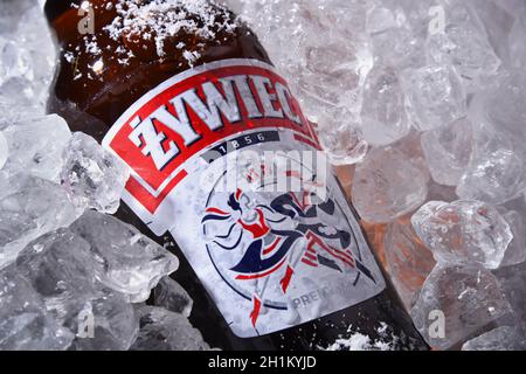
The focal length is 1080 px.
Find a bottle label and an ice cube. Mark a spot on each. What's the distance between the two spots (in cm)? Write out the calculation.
Bottle label: at (246, 195), depth: about 36.8 cm
Ice cube: at (124, 255), depth: about 35.9 cm
Offset in the image plane: about 4.5 cm
Depth offset = 36.8 - 35.9 = 0.9 cm
Total distance = sqrt(offset in the image plane^2 + depth offset^2) = sqrt(4.5^2 + 0.9^2) = 4.6 cm
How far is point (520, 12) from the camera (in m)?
0.48
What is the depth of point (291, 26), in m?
0.45
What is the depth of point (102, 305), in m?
0.35
